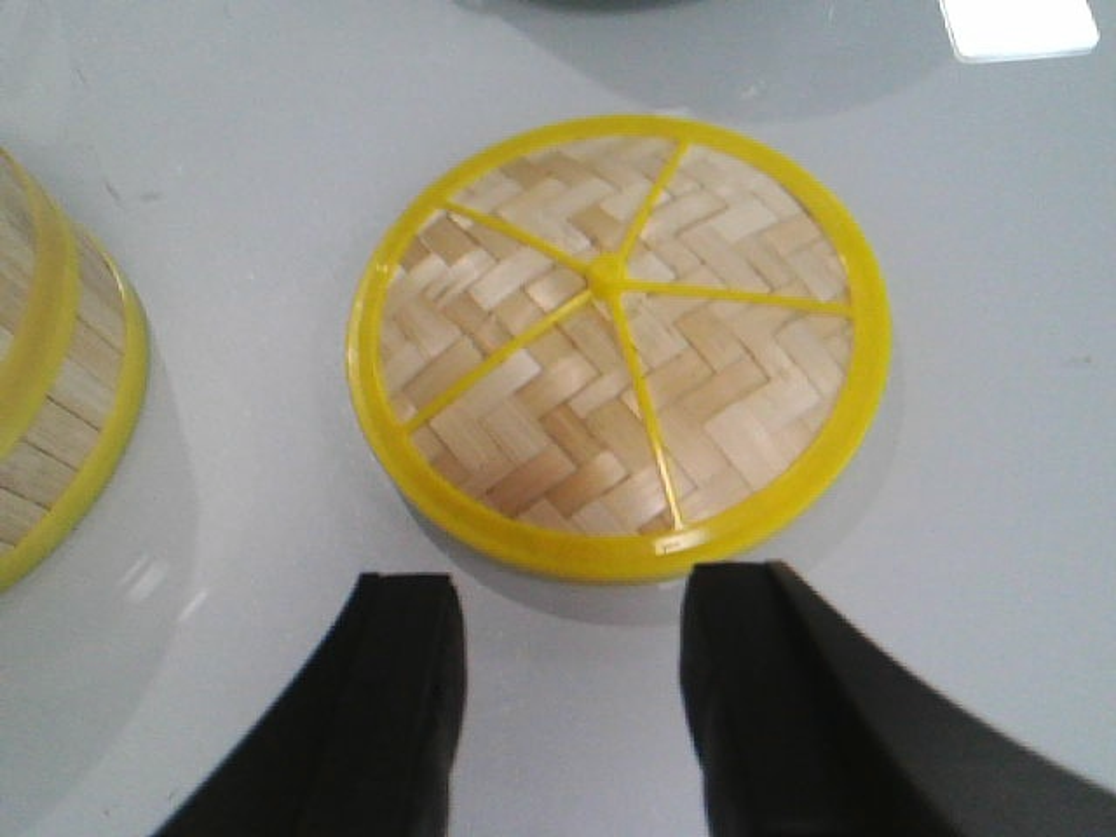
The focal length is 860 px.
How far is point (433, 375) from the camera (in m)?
0.342
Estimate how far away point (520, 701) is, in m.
0.311
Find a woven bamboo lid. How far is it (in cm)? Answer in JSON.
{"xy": [618, 335], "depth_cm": 32.9}
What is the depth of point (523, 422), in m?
0.326
